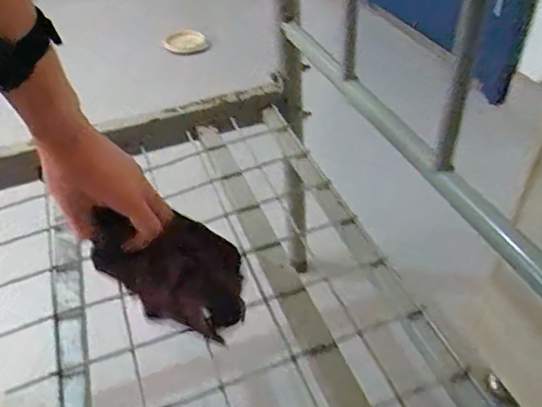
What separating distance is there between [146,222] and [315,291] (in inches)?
6.76

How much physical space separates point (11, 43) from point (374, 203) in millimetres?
650

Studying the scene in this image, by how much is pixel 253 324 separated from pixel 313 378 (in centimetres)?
7.7

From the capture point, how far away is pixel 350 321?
448 millimetres

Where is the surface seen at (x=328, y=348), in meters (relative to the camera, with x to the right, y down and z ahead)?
(0.049, 0.123, 0.430)

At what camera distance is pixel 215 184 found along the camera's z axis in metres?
0.605

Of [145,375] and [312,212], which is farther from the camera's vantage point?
[312,212]

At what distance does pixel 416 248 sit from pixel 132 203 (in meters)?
0.577

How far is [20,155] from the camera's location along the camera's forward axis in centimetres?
63.7

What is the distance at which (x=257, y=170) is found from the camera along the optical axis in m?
0.611

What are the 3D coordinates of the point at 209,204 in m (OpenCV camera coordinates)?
(-0.070, 0.001, 0.577)

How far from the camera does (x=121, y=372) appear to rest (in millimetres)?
433

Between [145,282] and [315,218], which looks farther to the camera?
[315,218]

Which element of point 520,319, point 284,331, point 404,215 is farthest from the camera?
point 404,215

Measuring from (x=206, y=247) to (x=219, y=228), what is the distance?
0.120 ft

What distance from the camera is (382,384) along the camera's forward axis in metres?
0.402

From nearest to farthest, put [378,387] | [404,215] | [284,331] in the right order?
[378,387]
[284,331]
[404,215]

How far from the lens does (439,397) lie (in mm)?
389

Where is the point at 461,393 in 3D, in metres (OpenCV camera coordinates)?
(0.147, 0.147, 0.392)

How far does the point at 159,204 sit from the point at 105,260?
0.245 ft

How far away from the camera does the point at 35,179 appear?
2.128 ft

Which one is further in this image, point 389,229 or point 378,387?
point 389,229

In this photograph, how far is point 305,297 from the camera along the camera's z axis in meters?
0.474
